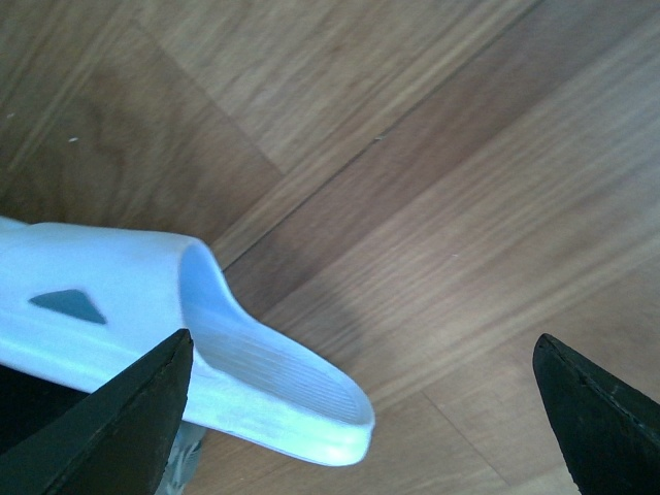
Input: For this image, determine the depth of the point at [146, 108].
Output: 213 millimetres
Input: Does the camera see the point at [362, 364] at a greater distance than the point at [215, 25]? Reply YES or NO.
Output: YES
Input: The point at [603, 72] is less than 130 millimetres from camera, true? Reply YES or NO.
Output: NO
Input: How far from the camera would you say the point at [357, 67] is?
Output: 191 millimetres
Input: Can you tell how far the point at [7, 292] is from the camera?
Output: 167 millimetres
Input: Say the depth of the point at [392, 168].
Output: 207 millimetres
